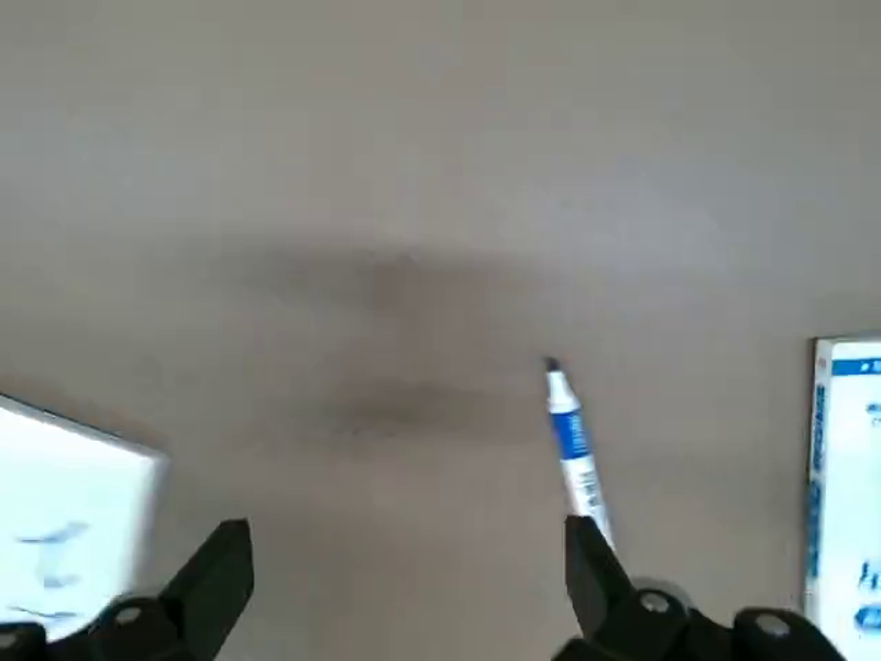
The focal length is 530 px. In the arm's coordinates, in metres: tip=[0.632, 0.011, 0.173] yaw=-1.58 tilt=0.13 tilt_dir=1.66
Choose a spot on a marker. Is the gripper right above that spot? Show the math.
Marker: at (573, 437)
Where the gripper would land: (464, 389)
Offset right in the picture ≈ 0.062 m
Offset up in the picture ≈ -0.025 m
Picture right, in the arm's axes = (cos(yaw), sin(yaw)) = (cos(-1.58), sin(-1.58)) = (-0.009, -1.000)
Picture up, in the arm's axes = (-sin(yaw), cos(yaw)) = (1.000, -0.009)
Move = offset right × picture right + offset up × picture up = 0.062 × (-0.009, -1.000) + (-0.025) × (1.000, -0.009) = (-0.026, -0.062) m
Target = tip + move = (0.632, 0.011) + (-0.026, -0.062) = (0.606, -0.051) m
Length of the move = √((-0.026)² + (-0.062)²) = 0.067 m
Lined up (within 0.02 m)? 0.067 ≥ 0.02, so no
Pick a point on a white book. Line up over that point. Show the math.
White book: at (77, 488)
Where the gripper would land: (464, 389)
Offset right in the picture ≈ -0.260 m
Offset up in the picture ≈ -0.072 m
Picture right, in the arm's axes = (cos(yaw), sin(yaw)) = (cos(-1.58), sin(-1.58)) = (-0.009, -1.000)
Picture up, in the arm's axes = (-sin(yaw), cos(yaw)) = (1.000, -0.009)
Move = offset right × picture right + offset up × picture up = -0.260 × (-0.009, -1.000) + (-0.072) × (1.000, -0.009) = (-0.070, 0.261) m
Target = tip + move = (0.632, 0.011) + (-0.070, 0.261) = (0.562, 0.272) m
Length of the move = √((-0.070)² + 0.261²) = 0.270 m
Lined up already (within 0.02 m)? 0.270 ≥ 0.02, so no
